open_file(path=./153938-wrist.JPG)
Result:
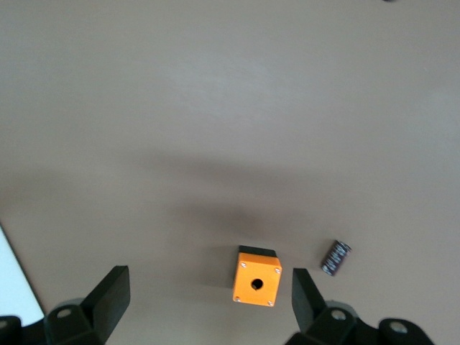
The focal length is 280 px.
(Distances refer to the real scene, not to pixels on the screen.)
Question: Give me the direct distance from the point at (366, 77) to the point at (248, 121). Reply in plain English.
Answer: I get 21.5 centimeters.

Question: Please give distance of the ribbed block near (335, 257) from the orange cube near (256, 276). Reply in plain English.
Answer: Estimated: 15.5 centimeters.

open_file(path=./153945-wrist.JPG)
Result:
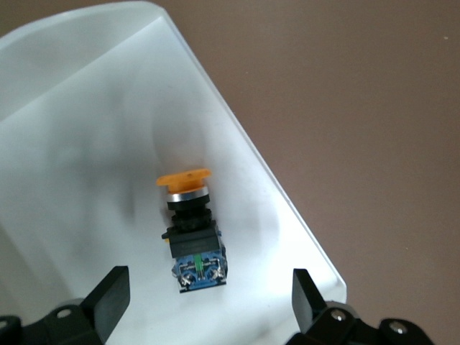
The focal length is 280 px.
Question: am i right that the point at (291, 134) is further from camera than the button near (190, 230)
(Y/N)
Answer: Y

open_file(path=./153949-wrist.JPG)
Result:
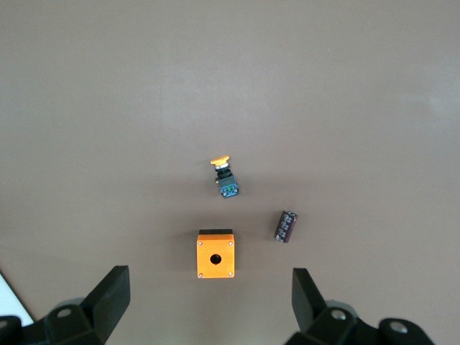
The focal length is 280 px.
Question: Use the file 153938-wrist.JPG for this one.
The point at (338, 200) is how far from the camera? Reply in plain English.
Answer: The camera is 51.3 centimeters from the point at (338, 200).

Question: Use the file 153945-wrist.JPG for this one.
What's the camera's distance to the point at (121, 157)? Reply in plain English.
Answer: 21.2 centimeters or so.

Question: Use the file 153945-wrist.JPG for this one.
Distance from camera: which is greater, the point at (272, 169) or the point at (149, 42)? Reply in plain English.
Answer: That would be the point at (272, 169).

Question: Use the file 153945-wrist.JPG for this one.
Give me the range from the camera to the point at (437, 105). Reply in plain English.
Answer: I'd say 41.7 centimeters.

